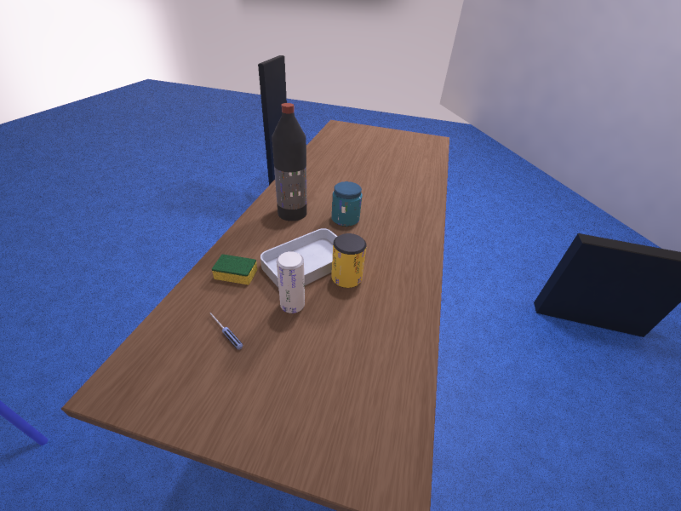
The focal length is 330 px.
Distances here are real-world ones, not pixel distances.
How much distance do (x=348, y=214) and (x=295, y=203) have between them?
0.500ft

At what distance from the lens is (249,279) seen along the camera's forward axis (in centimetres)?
76.8

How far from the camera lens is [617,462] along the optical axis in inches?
55.17

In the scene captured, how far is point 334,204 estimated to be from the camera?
93.9 cm

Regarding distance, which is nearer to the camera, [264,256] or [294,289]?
[294,289]

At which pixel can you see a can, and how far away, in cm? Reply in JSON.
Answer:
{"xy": [291, 282], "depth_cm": 64.9}

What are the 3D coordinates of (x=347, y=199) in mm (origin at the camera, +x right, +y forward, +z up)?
(20, 913, 153)

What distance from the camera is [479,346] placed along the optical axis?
1.812 metres

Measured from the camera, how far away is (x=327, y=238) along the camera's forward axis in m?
0.913

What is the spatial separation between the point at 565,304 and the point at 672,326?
0.709m

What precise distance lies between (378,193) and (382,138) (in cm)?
51.5

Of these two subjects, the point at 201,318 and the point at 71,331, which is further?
the point at 71,331

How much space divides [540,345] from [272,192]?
5.491ft

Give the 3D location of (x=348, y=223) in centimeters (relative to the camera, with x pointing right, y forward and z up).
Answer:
(2.3, 95.9, 9.2)

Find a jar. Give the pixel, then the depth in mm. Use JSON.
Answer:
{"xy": [346, 203], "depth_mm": 917}

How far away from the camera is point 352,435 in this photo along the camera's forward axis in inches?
20.89

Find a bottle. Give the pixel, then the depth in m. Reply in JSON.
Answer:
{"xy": [290, 166], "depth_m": 0.868}

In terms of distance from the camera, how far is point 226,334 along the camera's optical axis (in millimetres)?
651

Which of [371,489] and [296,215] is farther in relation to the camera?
[296,215]

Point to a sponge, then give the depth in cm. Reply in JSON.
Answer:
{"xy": [234, 269], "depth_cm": 75.9}

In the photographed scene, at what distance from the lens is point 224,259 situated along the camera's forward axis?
0.784 m
